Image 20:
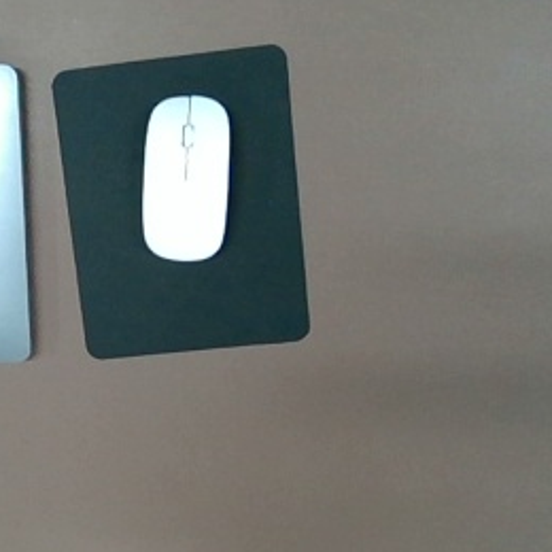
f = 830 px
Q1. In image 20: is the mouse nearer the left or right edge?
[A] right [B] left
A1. B

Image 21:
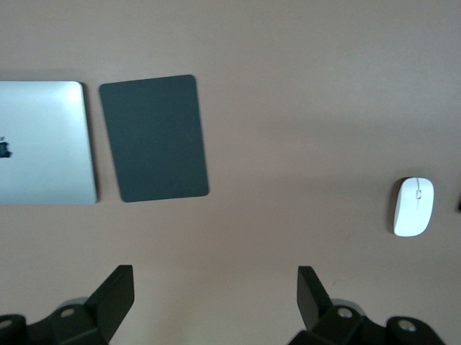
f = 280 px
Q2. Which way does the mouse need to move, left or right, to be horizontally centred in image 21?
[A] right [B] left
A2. B

